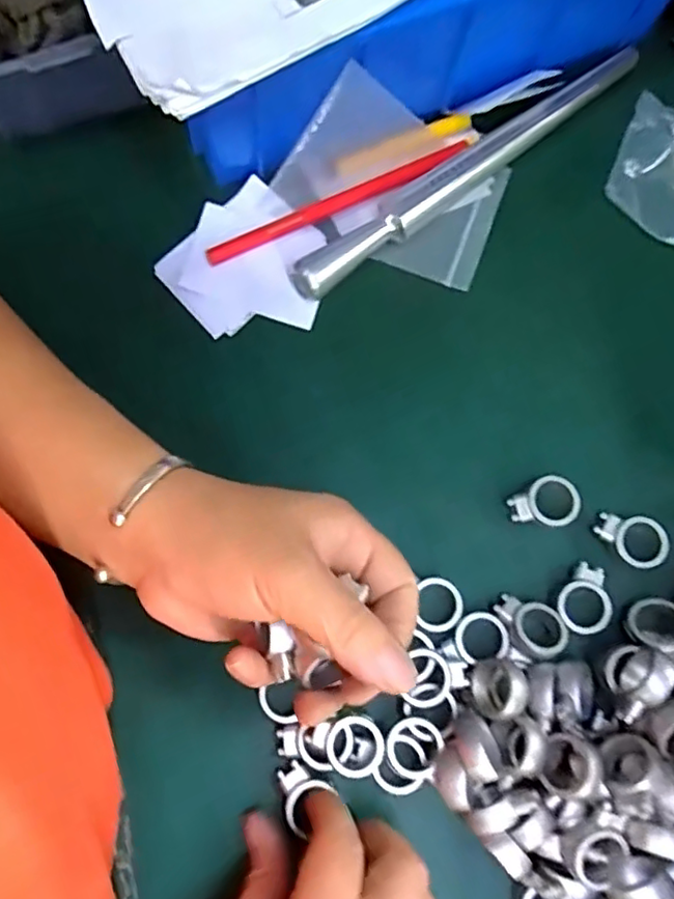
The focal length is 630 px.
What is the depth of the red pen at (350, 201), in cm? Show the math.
Opposite edges: (207, 258), (468, 147)
Physical size across the view ≈ 15.3 cm
Size in pixels = √((468 − 207)² + (258 − 147)²) = 284 px
Depth = focal length × physical size ÷ size in pixels = 630 × 15.3 ÷ 284 = 33.9 cm
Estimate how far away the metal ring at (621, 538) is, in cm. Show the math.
Opposite edges: (601, 512), (659, 566)
Physical size across the view ≈ 3.9 cm
Size in pixels = √((659 − 601)² + (566 − 512)²) = 79 px
Depth = focal length × physical size ÷ size in pixels = 630 × 3.9 ÷ 79 = 31.1 cm
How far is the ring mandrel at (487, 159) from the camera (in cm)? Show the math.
Opposite edges: (297, 289), (639, 52)
Physical size across the view ≈ 22.5 cm
Size in pixels = √((639 − 297)² + (289 − 52)²) = 416 px
Depth = focal length × physical size ÷ size in pixels = 630 × 22.5 ÷ 416 = 34.1 cm
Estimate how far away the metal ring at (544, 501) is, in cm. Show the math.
Opposite edges: (505, 501), (582, 501)
Physical size across the view ≈ 3.8 cm
Size in pixels = 582 − 505 = 77 px
Depth = focal length × physical size ÷ size in pixels = 630 × 3.8 ÷ 77 = 31.1 cm
